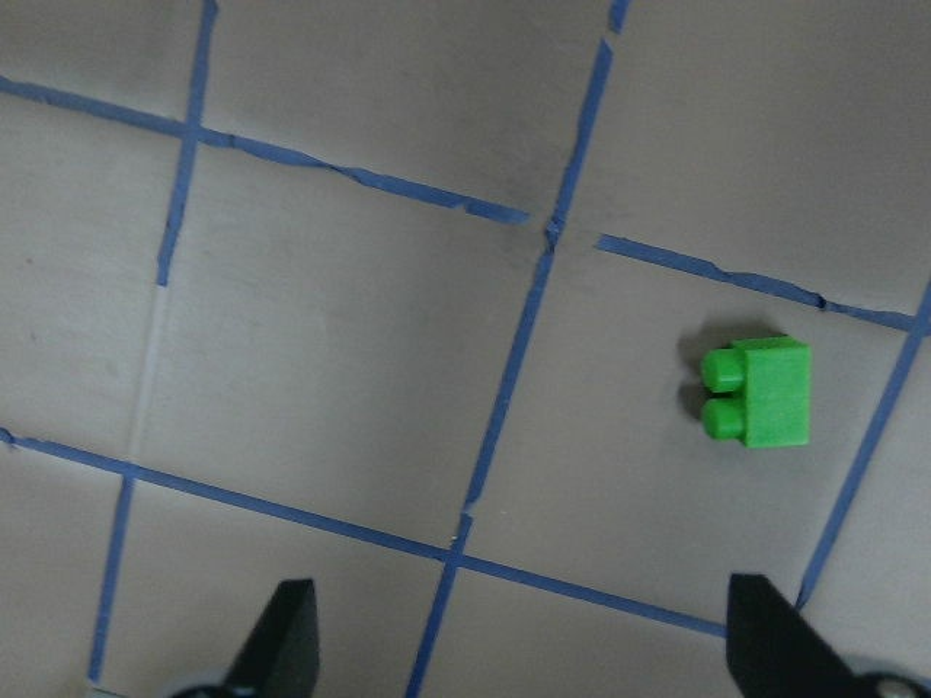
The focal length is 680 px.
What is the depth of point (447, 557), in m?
0.48
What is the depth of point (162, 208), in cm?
44.1
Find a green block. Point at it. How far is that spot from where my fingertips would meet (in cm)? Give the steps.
Where the fingertips would meet: at (518, 592), depth ≈ 16.0 cm
Green block: at (761, 377), depth ≈ 40.6 cm
Ahead = object depth − fingertip depth = 40.6 − 16.0 = 24.6 cm
Right of the fingertips ≈ 16.4 cm
Down from the fingertips ≈ -4.1 cm
Distance = √(ahead² + right² + down²) = √(24.6² + 16.4² + (-4.1)²) = 29.8 cm
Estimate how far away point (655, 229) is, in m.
0.42
